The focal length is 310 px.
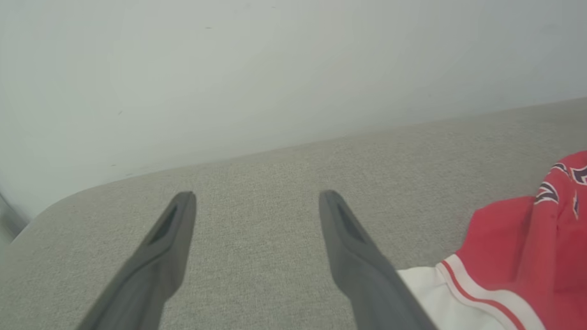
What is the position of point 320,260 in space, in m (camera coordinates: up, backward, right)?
(-0.079, -0.257, 0.022)

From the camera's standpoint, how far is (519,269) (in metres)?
0.211

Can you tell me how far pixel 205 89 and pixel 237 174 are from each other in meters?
0.252

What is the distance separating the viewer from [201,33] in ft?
1.747

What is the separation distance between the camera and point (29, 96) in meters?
0.533

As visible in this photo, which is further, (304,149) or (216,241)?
(304,149)

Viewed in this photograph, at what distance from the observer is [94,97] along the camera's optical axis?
0.555 metres

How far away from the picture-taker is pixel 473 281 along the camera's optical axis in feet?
0.720

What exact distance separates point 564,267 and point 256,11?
1.697 ft

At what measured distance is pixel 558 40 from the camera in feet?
2.085

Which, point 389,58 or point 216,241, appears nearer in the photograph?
point 216,241

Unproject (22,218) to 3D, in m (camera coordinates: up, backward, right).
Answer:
(-0.123, -0.659, -0.627)

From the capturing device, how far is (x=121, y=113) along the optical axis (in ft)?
1.893

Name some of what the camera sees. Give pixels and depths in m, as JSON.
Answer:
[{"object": "garment", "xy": [577, 265], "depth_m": 0.209}]

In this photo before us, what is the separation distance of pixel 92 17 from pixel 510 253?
2.076ft

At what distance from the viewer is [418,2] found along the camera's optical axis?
563 mm

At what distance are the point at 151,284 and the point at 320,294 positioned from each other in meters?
0.182

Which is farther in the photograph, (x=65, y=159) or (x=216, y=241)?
(x=65, y=159)
